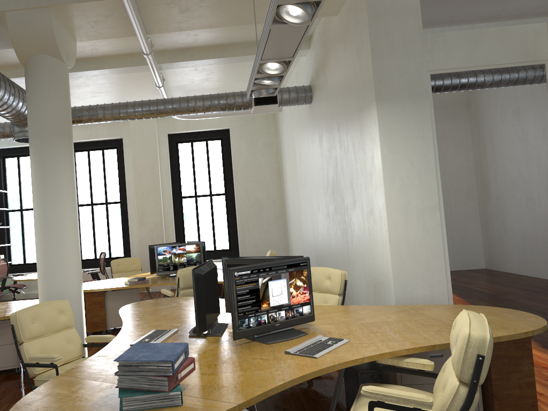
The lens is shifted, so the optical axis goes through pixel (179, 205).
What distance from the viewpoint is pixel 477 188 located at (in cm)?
1151

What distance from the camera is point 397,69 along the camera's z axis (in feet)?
16.3

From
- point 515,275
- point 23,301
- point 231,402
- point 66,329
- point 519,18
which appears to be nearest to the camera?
point 231,402

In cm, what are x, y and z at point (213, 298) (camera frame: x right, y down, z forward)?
(28, 76, 391)

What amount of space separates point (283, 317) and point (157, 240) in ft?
27.3

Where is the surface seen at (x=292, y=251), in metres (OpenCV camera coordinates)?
(2.61, 1.06, 10.88)

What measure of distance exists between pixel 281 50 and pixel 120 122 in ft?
29.2

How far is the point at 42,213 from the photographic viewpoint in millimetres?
5472

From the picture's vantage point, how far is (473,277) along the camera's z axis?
10.2m

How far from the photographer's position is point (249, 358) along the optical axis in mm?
3020

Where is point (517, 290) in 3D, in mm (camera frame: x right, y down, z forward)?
(5982, 1511, 8399)

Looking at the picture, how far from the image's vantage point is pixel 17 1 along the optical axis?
5274 mm

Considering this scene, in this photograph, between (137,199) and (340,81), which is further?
(137,199)

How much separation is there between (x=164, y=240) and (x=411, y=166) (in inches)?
295

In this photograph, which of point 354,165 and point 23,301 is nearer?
point 354,165

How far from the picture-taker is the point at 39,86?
5515 mm

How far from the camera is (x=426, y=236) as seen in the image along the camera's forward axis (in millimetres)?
4894

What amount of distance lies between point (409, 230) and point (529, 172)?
265 inches

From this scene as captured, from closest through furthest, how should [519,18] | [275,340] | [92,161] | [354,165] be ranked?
[275,340]
[354,165]
[519,18]
[92,161]

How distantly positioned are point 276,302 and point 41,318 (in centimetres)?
201

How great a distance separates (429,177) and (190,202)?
48.5ft

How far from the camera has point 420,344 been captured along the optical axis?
3.04 meters

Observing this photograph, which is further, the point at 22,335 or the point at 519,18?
the point at 519,18
